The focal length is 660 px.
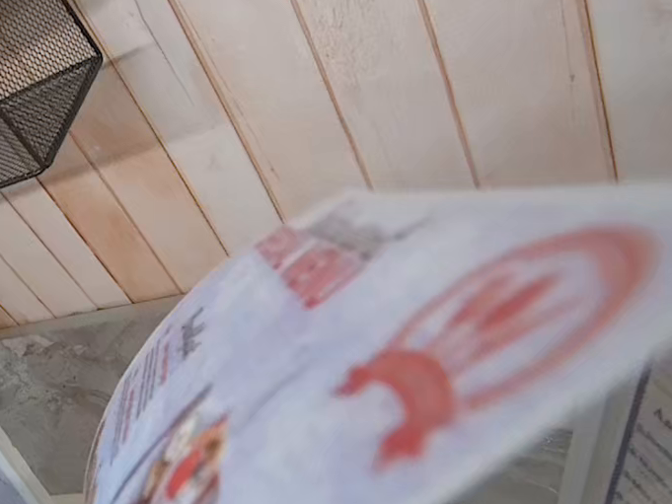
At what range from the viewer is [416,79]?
20.42 inches

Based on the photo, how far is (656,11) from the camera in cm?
48.0

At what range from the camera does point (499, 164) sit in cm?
55.8

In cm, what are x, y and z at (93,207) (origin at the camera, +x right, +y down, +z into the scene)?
(-23.5, -4.5, 63.4)

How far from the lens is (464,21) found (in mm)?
490

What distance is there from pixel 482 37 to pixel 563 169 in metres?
0.113

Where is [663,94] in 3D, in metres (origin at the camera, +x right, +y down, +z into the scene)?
(0.180, -0.083, 0.513)

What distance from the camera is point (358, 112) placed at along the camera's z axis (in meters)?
0.540

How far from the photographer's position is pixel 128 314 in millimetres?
684

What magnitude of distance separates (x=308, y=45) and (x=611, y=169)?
216mm

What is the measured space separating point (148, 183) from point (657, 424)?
1.480 ft

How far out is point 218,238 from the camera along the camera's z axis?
2.108ft

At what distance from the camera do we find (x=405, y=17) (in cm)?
48.9

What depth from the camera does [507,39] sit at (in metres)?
0.496

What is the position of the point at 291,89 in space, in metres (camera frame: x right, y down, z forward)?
(-0.037, -0.112, 0.530)
